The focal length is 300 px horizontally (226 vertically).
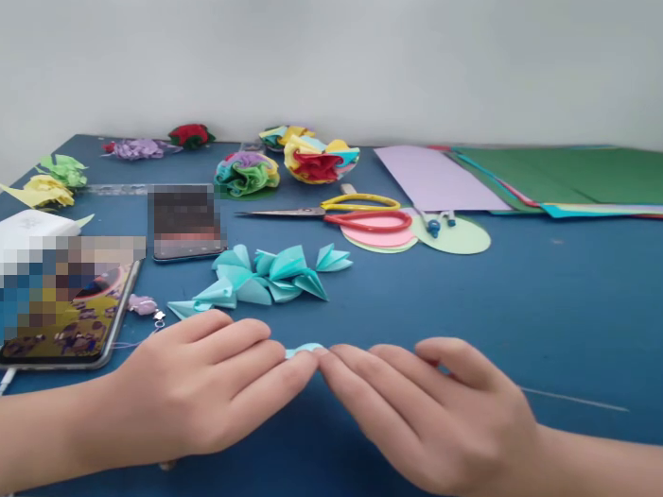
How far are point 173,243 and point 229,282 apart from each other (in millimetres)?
91

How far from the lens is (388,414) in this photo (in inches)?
5.52

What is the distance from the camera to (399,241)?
366 mm

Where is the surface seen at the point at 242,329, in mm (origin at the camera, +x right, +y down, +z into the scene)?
(-43, 53, 138)

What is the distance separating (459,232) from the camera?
40.6 centimetres

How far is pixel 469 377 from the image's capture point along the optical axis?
151 mm

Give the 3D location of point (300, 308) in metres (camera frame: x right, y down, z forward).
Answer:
(-0.028, 0.069, 0.260)

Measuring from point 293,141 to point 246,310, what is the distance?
0.996ft

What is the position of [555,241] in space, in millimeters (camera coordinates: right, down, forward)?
(243, -10, 434)

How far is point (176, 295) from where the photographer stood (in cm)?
23.5

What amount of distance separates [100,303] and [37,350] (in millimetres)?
58

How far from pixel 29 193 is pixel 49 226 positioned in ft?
0.264

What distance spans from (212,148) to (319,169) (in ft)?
0.810

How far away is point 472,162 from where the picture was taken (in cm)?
56.3

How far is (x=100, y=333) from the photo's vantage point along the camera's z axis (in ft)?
0.596

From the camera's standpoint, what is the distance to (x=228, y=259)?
0.262 meters

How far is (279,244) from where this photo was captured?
315 millimetres
